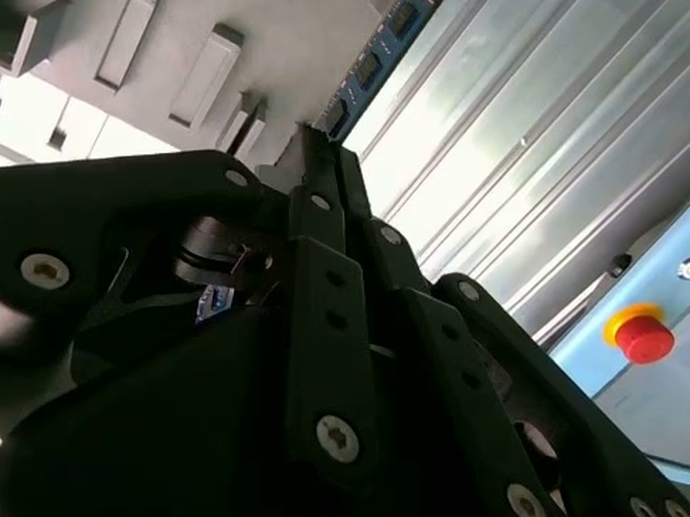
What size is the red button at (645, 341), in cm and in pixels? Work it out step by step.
Physical size ≈ 3.0 cm
Edge pixels: (626, 322), (662, 358)
Size in the image = sqrt((662 - 626)^2 + (358 - 322)^2) = 51 px
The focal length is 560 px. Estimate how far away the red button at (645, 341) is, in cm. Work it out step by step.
Depth = focal length * physical size / size in the image = 560 * 3.0 / 51 = 32.9 cm
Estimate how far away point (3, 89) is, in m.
0.320
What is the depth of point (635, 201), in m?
0.352
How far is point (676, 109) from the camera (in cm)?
32.0
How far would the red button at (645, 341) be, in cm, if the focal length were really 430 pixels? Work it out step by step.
Depth = focal length * physical size / size in the image = 430 * 3.0 / 51 = 25.3 cm
